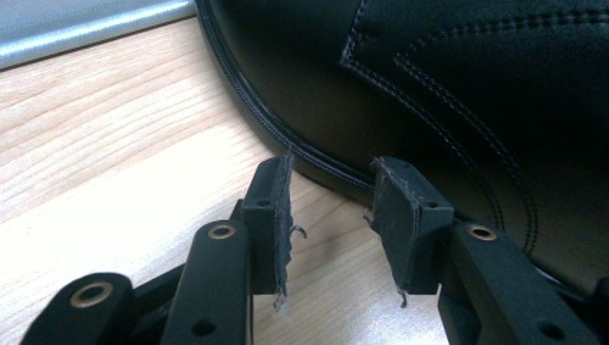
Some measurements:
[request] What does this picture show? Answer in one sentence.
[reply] A gripper's two dark, worn jaws are open in front of a black, leather-like item with stitched seams, which rests on a light wood-grain surface.
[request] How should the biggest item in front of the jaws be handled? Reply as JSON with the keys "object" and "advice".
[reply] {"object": "black stitched leather-like item", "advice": "Grip it gently and avoid scraping its smooth surface or snagging the stitching."}
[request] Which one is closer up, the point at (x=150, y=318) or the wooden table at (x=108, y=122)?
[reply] point at (x=150, y=318)
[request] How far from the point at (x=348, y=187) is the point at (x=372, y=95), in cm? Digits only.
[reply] 4.2
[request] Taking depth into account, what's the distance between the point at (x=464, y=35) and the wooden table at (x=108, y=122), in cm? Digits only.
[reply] 15.5
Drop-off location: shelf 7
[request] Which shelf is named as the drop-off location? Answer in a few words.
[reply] Shelf 7
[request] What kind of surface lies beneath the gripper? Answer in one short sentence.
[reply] It is a pale surface with a wood-grain pattern.
